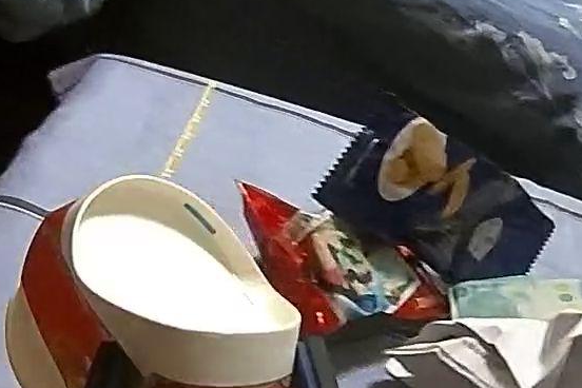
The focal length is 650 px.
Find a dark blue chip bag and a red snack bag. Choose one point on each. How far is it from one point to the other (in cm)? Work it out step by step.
Dark blue chip bag: at (406, 180), depth ≈ 26.1 cm
Red snack bag: at (330, 271), depth ≈ 24.6 cm
Offset in the image plane ≈ 5.0 cm
Depth offset = 26.1 - 24.6 = 1.5 cm
Straight-line distance = √(offset in the image plane² + depth offset²) = √(5.0² + 1.5²) = 5.2 cm
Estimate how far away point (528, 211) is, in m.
0.306
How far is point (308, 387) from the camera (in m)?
0.106
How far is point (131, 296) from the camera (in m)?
0.112
